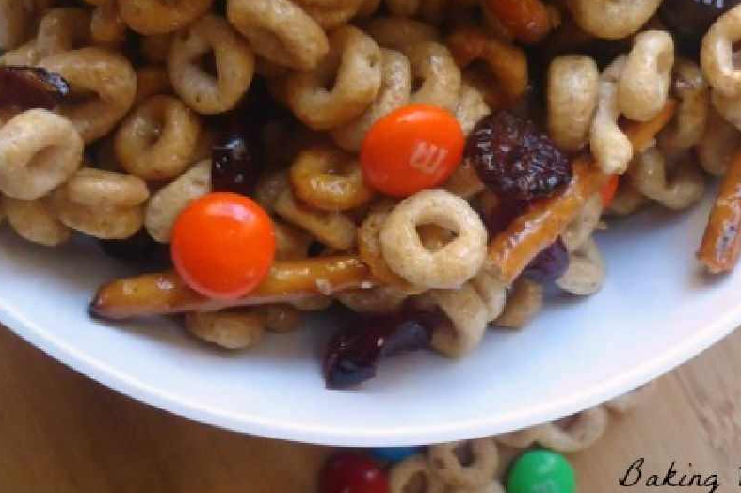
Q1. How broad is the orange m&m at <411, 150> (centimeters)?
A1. 1.3cm

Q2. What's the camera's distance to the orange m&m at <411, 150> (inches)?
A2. 8.6in

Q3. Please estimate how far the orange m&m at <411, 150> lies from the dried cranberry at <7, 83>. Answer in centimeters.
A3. 5.0cm

